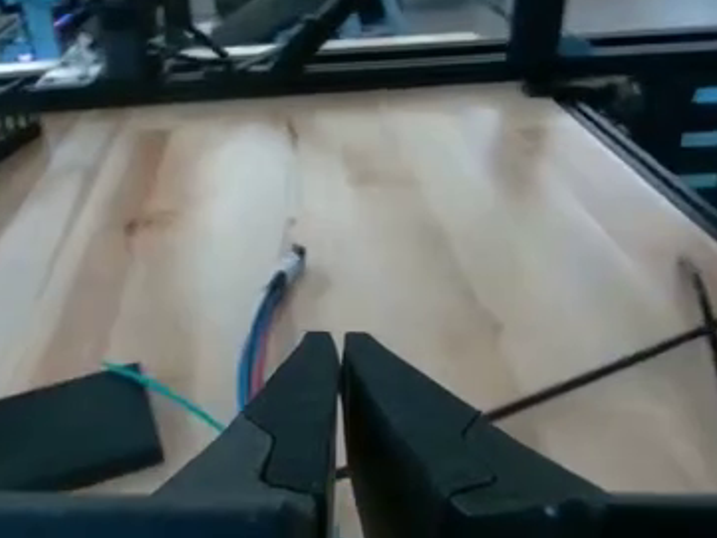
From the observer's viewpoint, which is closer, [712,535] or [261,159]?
[712,535]

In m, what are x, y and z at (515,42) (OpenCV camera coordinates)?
(0.139, -0.204, 0.594)

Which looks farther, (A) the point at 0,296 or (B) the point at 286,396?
(A) the point at 0,296

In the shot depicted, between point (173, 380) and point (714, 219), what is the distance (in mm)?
318

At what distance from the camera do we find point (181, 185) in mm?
441

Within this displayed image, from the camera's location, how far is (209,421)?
10.12 inches

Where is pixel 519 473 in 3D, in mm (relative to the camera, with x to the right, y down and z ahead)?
(15, 19, 63)

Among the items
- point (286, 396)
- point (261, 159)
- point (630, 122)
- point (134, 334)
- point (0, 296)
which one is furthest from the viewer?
point (630, 122)

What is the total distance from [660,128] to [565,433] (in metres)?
0.48

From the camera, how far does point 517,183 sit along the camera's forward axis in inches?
17.31

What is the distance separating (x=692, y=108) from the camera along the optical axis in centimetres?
63.4

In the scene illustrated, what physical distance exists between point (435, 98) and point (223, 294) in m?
0.33

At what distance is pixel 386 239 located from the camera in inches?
14.97

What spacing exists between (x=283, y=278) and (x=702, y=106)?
0.49 metres

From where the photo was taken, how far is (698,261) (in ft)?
1.18

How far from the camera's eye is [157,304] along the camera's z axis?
0.32 m

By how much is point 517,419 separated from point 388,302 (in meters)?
0.09

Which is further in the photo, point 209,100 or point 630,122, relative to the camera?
point 630,122

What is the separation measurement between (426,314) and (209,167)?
227 millimetres

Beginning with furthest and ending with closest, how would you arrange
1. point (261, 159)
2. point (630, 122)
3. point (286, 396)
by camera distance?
point (630, 122) → point (261, 159) → point (286, 396)

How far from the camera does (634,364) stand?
0.29 m

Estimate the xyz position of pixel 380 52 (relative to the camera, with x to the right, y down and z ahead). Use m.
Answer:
(0.020, -0.215, 0.638)

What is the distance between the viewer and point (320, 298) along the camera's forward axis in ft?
1.08
